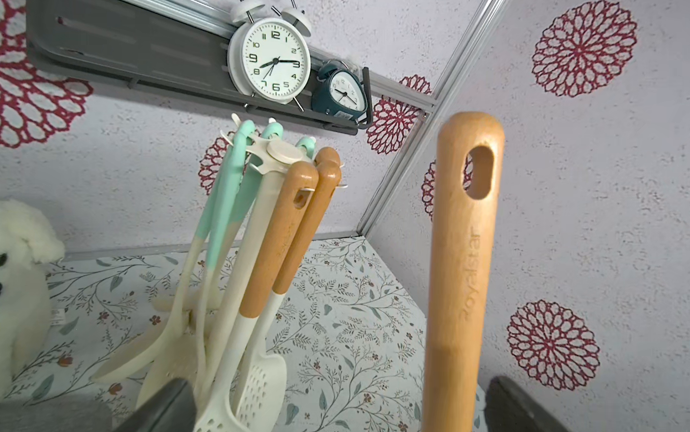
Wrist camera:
Between the surface at (366, 181) and the surface at (622, 121), the greater distance from the camera belongs to the surface at (366, 181).
Looking at the surface at (358, 410) and the surface at (66, 141), what sits nearer the lens is the surface at (66, 141).
The camera is separated from the surface at (481, 58) by 770 mm.
The surface at (297, 351) appears at a camera distance of 594 mm.
The surface at (622, 121) lies at a distance from the surface at (358, 410) of about 675 mm.
The estimated depth of the surface at (285, 15) from the camera is 447 mm.
